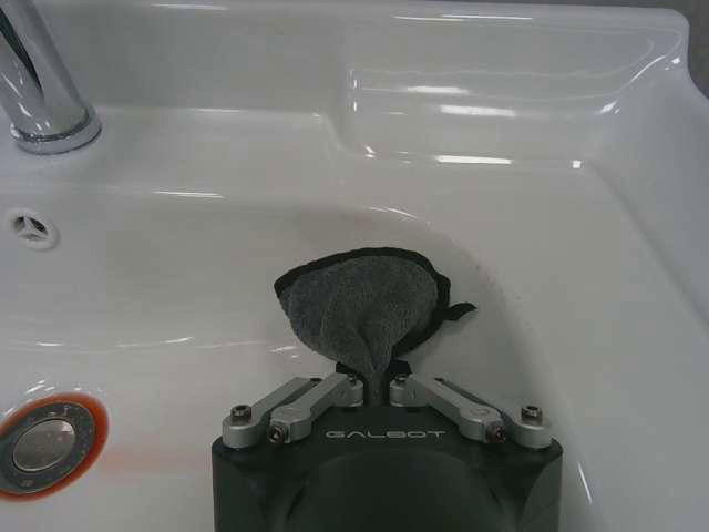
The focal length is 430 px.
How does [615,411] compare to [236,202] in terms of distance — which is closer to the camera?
[615,411]

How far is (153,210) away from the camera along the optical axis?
24.9 centimetres

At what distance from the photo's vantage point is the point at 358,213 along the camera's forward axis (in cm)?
24.0

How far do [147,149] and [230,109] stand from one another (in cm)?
5.9

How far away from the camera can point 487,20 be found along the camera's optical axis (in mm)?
256

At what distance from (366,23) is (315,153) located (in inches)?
3.28

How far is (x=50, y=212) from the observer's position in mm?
246

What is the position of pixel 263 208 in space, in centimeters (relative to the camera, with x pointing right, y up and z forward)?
(-4.9, 3.3, 24.6)

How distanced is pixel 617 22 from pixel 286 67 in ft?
0.667

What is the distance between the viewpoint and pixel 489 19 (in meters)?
0.255

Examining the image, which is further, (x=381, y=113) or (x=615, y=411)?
(x=381, y=113)

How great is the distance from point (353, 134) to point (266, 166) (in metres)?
0.057

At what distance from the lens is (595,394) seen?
18.4 cm

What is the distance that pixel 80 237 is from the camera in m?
0.256

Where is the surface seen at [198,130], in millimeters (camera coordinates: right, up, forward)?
(-96, 88, 277)

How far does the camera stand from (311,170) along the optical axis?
0.260 meters
